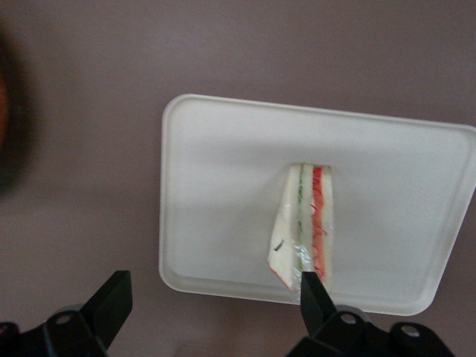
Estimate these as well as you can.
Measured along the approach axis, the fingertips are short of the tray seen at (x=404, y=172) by 8 inches.
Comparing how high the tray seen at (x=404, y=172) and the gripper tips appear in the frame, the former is higher.
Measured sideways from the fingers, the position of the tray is 8 inches right.
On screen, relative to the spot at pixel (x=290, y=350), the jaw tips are higher.
